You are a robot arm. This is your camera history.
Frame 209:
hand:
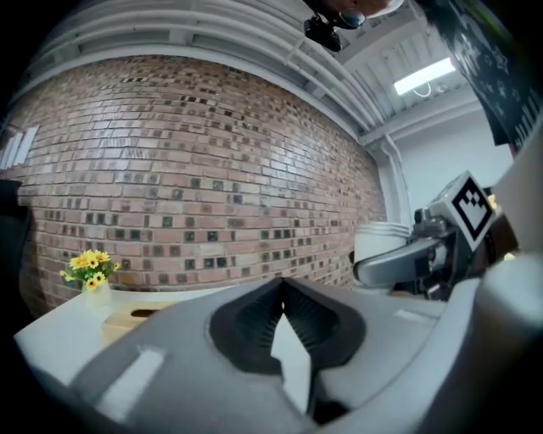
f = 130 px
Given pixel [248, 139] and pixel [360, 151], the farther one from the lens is pixel [360, 151].
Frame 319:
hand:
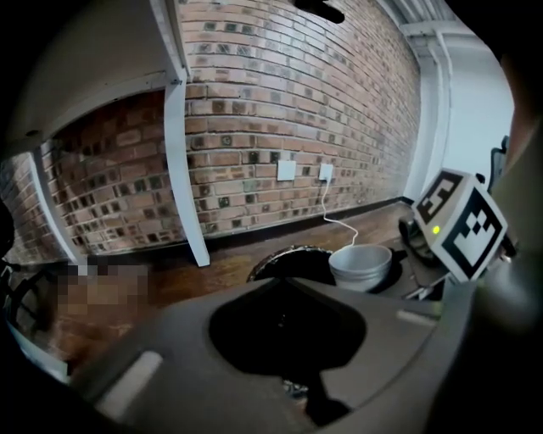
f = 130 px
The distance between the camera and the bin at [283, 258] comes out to 23.9 centimetres.
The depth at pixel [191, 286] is 40.5 centimetres.
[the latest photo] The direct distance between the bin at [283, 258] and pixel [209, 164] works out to 40.6 centimetres.
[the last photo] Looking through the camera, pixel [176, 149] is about 28.2 centimetres away.
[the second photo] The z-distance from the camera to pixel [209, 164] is 40.9 centimetres.
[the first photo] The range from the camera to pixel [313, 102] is 113.6 centimetres.
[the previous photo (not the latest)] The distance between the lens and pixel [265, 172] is 69.6 centimetres.
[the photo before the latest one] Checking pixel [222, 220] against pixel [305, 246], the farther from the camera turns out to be pixel [305, 246].
